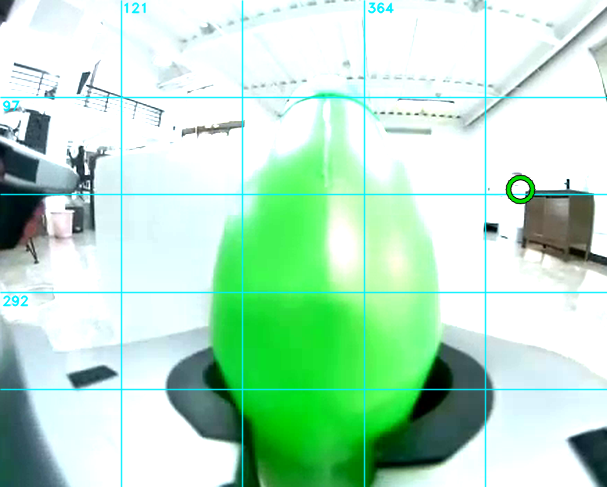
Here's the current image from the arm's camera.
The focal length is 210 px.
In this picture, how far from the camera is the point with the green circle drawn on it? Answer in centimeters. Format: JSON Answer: {"value_cm": 242}
